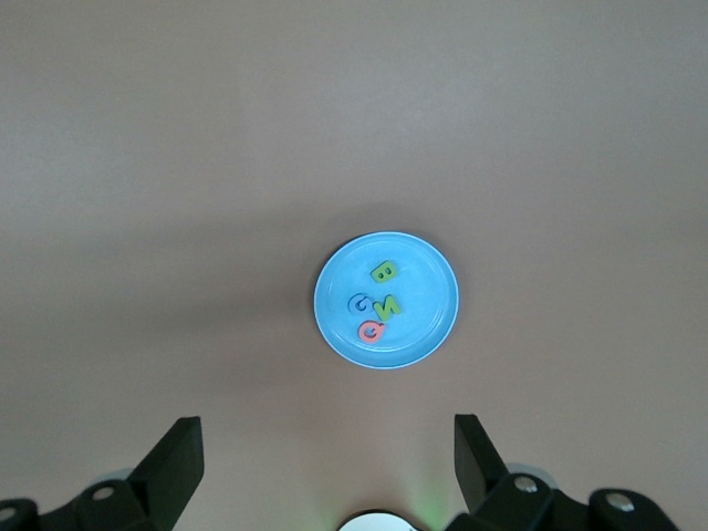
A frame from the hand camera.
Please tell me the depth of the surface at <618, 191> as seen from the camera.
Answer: 57.5 centimetres
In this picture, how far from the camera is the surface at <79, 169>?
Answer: 54.7 centimetres
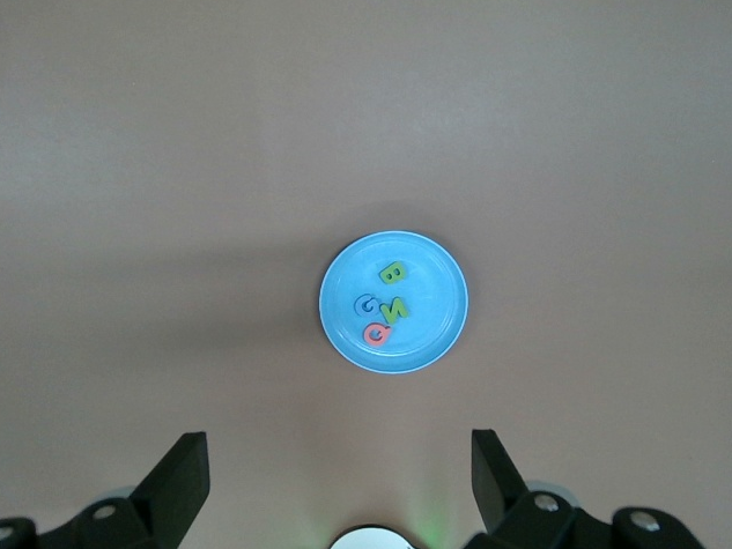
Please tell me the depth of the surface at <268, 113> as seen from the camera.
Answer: 56.1 centimetres
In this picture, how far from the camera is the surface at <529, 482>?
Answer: 67.7 centimetres
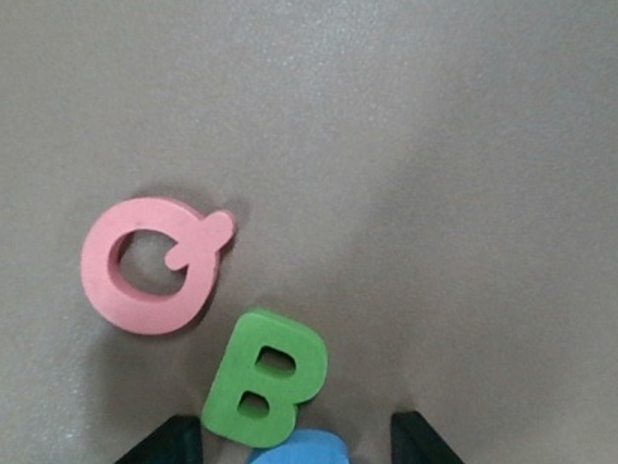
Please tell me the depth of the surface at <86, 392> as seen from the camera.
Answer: 15.0 centimetres
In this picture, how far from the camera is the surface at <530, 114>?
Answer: 14.0 centimetres
